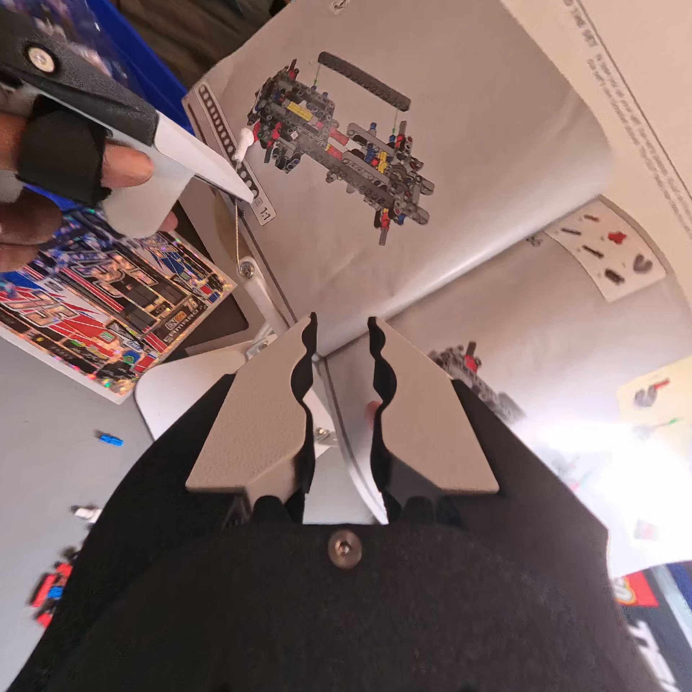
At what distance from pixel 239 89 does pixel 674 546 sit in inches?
16.93

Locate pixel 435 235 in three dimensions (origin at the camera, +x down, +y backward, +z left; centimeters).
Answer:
(-6.3, -16.6, -5.1)

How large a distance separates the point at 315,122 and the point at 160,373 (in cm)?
25.2

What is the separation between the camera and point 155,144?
0.132 meters

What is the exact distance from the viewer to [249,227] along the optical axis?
195mm

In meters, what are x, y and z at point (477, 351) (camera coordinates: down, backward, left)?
(0.003, -0.172, -0.078)

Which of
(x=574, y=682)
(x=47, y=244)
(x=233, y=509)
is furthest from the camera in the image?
(x=47, y=244)

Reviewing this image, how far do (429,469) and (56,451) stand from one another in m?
0.280

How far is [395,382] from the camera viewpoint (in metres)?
0.093

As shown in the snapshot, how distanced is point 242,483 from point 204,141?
0.248 metres

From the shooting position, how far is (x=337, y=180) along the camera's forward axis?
182 millimetres

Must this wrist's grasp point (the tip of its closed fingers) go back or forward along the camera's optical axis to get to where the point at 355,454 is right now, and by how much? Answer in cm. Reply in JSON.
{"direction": "forward", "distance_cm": 2.0}

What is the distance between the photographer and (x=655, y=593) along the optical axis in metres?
0.207

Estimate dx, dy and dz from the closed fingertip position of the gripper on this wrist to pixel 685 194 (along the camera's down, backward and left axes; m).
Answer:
(-0.072, -0.013, -0.194)

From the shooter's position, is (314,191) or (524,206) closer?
(524,206)

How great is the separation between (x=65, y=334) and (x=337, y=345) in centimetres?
24.1

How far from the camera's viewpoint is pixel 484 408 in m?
0.083

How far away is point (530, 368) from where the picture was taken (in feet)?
0.550

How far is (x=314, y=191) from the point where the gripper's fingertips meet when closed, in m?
0.092

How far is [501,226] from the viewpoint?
0.518 feet

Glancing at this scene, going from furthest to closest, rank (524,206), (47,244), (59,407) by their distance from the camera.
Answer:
(47,244), (59,407), (524,206)

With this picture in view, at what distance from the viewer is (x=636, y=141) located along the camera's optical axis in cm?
16.5

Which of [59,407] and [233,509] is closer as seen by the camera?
[233,509]

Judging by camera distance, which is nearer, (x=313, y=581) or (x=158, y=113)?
(x=313, y=581)

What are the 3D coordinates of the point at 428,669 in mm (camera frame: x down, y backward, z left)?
(42, -38, -11)

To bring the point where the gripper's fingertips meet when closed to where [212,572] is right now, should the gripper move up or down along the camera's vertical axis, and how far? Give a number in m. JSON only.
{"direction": "down", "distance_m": 0.051}

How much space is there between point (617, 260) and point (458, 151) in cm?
10.5
